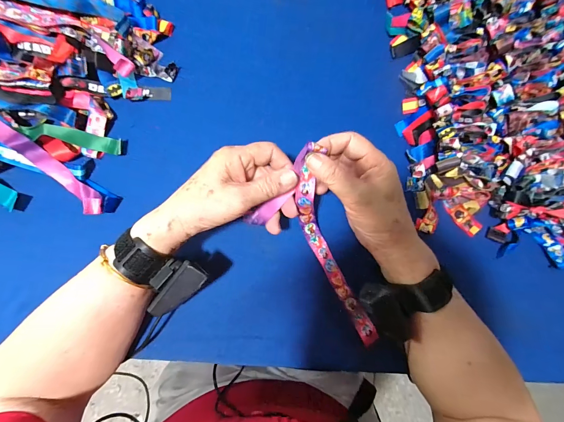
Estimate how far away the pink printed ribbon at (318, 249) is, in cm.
32.4
